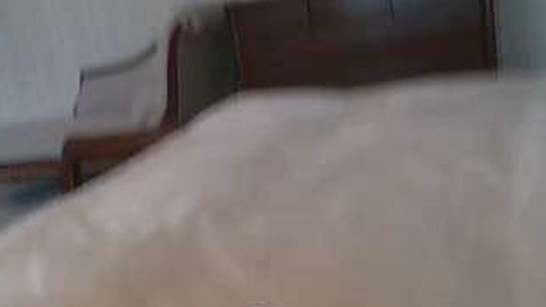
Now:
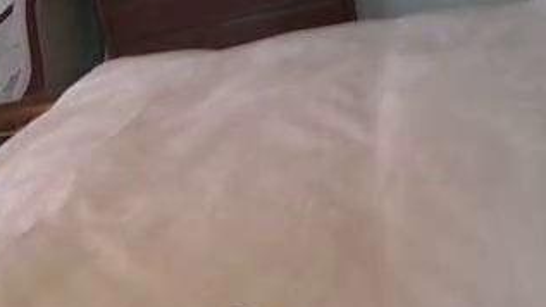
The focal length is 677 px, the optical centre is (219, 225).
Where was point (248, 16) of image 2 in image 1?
[384, 69]
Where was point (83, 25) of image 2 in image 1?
[220, 67]
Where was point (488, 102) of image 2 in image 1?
out of view
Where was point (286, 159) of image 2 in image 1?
[413, 193]
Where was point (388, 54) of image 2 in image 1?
[530, 105]
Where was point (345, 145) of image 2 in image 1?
[477, 185]
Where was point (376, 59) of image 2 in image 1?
[517, 109]
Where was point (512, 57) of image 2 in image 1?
out of view
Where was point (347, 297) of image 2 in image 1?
out of view
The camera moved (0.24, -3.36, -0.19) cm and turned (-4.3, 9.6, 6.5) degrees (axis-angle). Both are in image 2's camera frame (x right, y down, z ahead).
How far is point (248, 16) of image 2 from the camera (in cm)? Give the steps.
In image 1: (384, 69)
Lens distortion: small
Without the rotation = (384, 69) rotated by (4.3, -9.6, -6.5) degrees = (249, 8)
Disparity in y = 8 - 16 = -8 px, too small to triangulate
Depth by eye ≈ 291.5 cm
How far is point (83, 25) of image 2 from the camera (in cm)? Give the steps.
In image 1: (220, 67)
Lens distortion: small
Without the rotation = (220, 67) rotated by (4.3, -9.6, -6.5) degrees = (83, 17)
Disparity in y = 17 - 25 = -8 px, too small to triangulate
Depth by eye ≈ 328.9 cm
